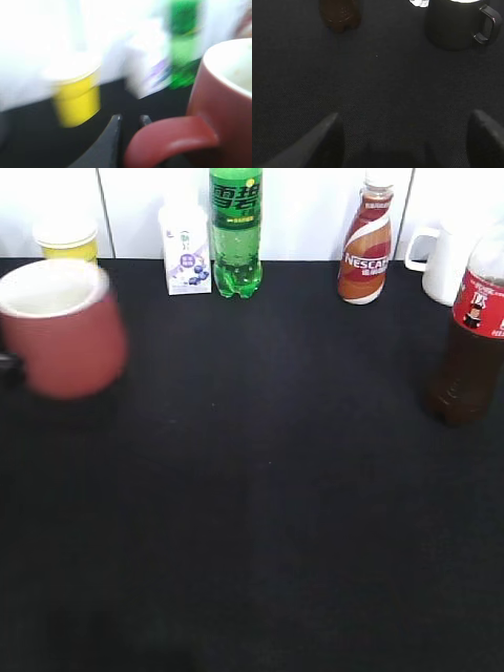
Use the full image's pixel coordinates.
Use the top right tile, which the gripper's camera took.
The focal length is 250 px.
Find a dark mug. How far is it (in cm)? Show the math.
Pixel: (456, 8)
Edges: (429, 3), (501, 17)
Size in pixels = √((501 - 429)² + (17 - 3)²) = 73 px
Real size ≈ 10.2 cm
Distance = focal length × real size / size in pixels = 250 × 10.2 / 73 = 34.9 cm
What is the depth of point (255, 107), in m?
0.33
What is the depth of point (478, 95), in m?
0.34
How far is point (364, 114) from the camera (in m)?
0.32
